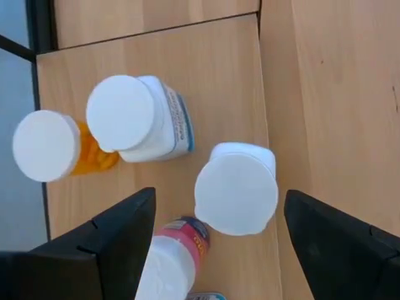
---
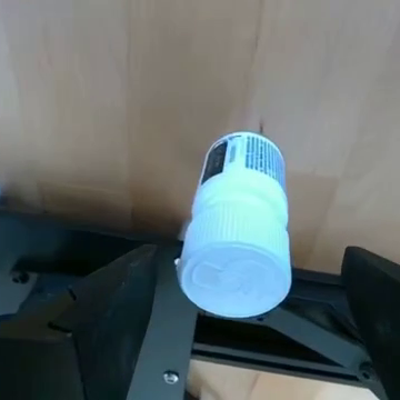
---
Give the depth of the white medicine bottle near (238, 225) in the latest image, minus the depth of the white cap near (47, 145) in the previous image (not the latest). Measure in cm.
-7.7 cm.
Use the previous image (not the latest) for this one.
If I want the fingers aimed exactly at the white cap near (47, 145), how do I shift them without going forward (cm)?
10.4 cm left, then 0.2 cm up.
